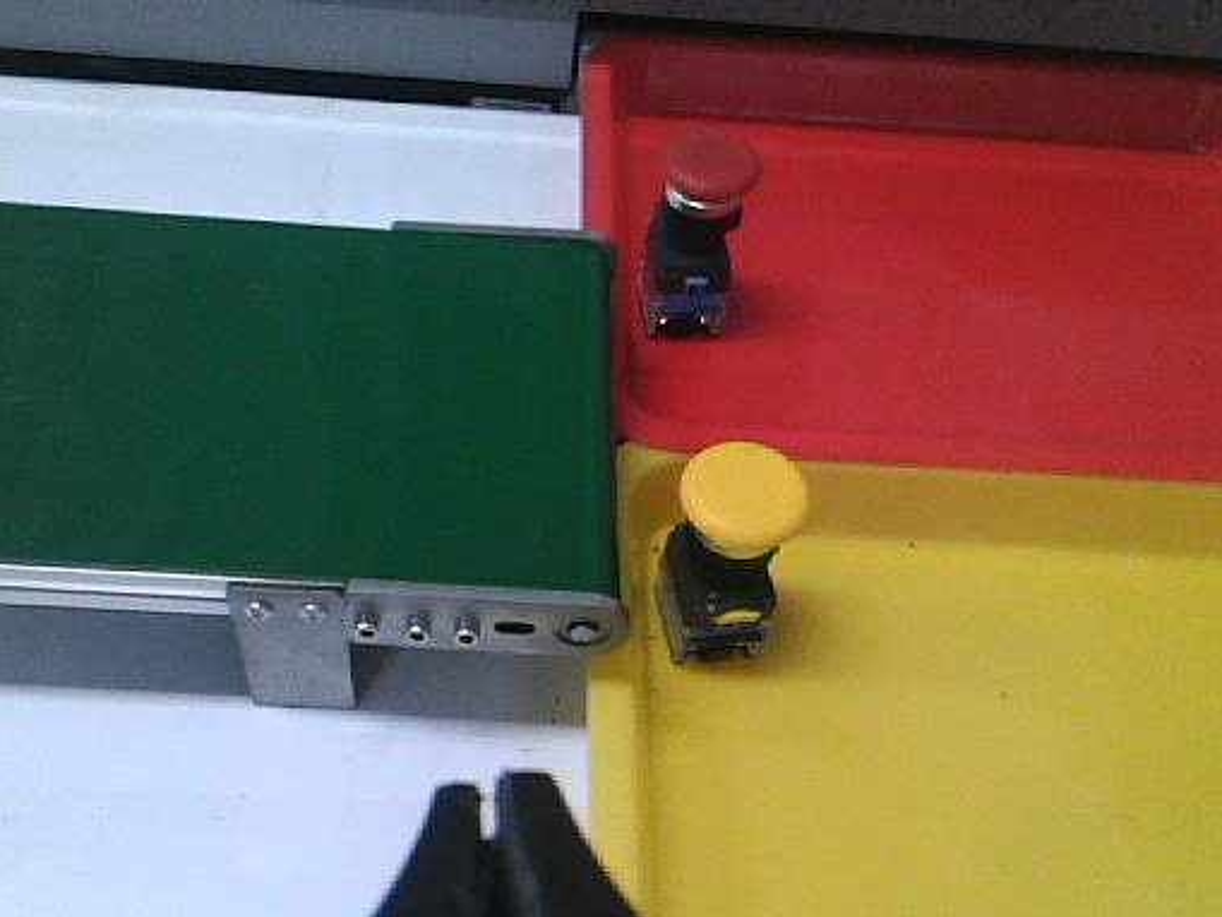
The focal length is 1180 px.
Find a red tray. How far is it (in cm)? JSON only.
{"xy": [999, 253], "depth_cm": 52.1}
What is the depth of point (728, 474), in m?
0.35
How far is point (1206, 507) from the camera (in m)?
0.41
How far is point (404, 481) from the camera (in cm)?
35.1
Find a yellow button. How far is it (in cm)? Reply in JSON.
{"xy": [743, 490], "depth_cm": 34.4}
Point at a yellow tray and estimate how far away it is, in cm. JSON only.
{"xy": [944, 838], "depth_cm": 36.2}
